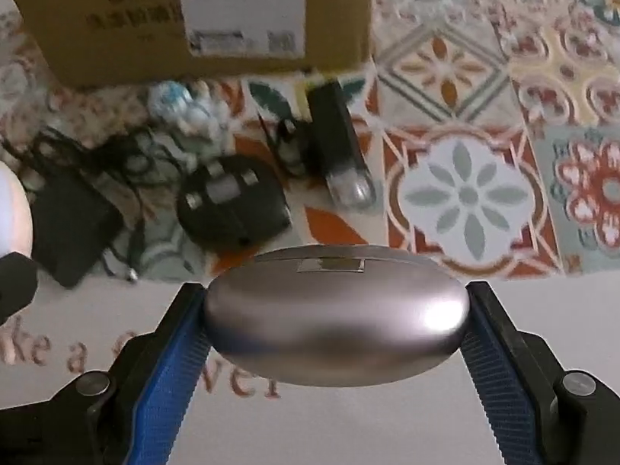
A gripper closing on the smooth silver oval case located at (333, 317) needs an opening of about 32 mm.
